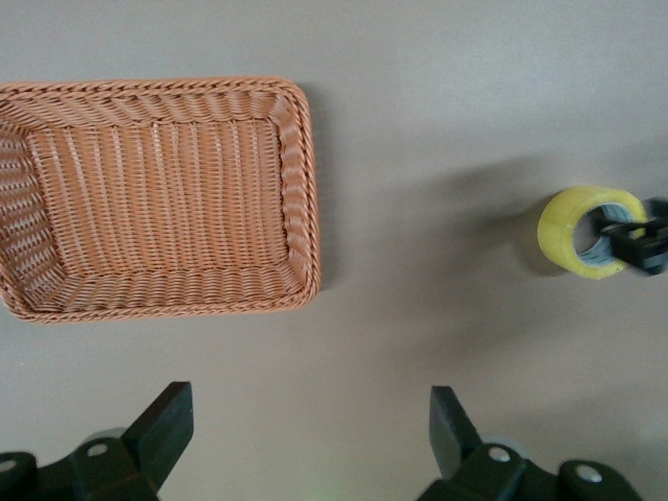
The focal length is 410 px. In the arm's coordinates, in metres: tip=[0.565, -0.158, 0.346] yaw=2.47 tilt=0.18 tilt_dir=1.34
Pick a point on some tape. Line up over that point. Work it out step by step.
Tape: pixel (569, 223)
Going straight down, the gripper lands at: (306, 248)
Offset right in the image: about 0.311 m
Offset up in the image: about 0.012 m
Image right, in the arm's axes = (cos(yaw), sin(yaw)) = (cos(2.47), sin(2.47)) = (-0.783, 0.622)
Image up, in the arm's axes = (-sin(yaw), cos(yaw)) = (-0.622, -0.783)
Move = offset right * image right + offset up * image up = 0.311 * (-0.783, 0.622) + 0.012 * (-0.622, -0.783) = (-0.251, 0.184) m
Target = tip + move = (0.565, -0.158) + (-0.251, 0.184) = (0.314, 0.026) m
Distance to move = sqrt((-0.251)^2 + 0.184^2) = 0.311 m
Already lined up (within 0.02 m)? 0.311 >= 0.02, so no
